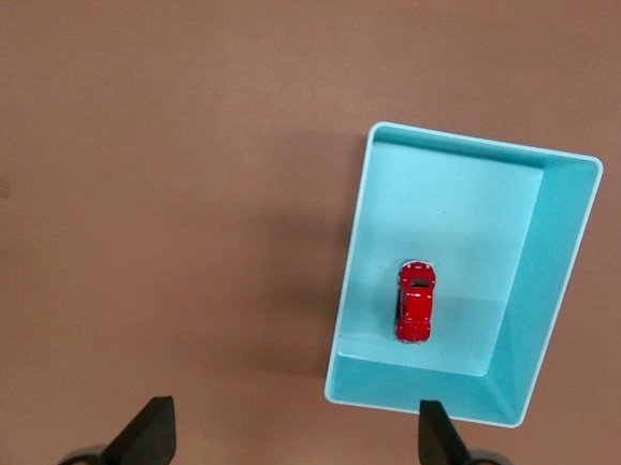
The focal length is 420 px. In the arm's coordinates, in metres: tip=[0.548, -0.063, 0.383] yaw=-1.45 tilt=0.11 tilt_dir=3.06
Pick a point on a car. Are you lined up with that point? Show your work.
Car: pixel (417, 274)
Where the gripper would land: (323, 239)
Offset right in the picture: about 0.118 m
Offset up in the picture: about -0.041 m
Picture right, in the arm's axes = (cos(yaw), sin(yaw)) = (cos(-1.45), sin(-1.45)) = (0.121, -0.993)
Picture up, in the arm's axes = (-sin(yaw), cos(yaw)) = (0.993, 0.121)
Move = offset right * picture right + offset up * picture up = 0.118 * (0.121, -0.993) + (-0.041) * (0.993, 0.121) = (-0.026, -0.122) m
New position = tip + move = (0.548, -0.063) + (-0.026, -0.122) = (0.522, -0.185) m
Length of the move = sqrt((-0.026)^2 + (-0.122)^2) = 0.125 m
Lined up (within 0.02 m)? 0.125 >= 0.02, so no
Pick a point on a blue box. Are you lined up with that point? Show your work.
Blue box: pixel (495, 212)
Where the gripper would land: (323, 239)
Offset right in the picture: about 0.220 m
Offset up in the picture: about 0.034 m
Picture right, in the arm's axes = (cos(yaw), sin(yaw)) = (cos(-1.45), sin(-1.45)) = (0.121, -0.993)
Picture up, in the arm's axes = (-sin(yaw), cos(yaw)) = (0.993, 0.121)
Move = offset right * picture right + offset up * picture up = 0.220 * (0.121, -0.993) + 0.034 * (0.993, 0.121) = (0.060, -0.214) m
New position = tip + move = (0.548, -0.063) + (0.060, -0.214) = (0.608, -0.277) m
Length of the move = sqrt(0.060^2 + (-0.214)^2) = 0.222 m
Lined up (within 0.02 m)? 0.222 >= 0.02, so no
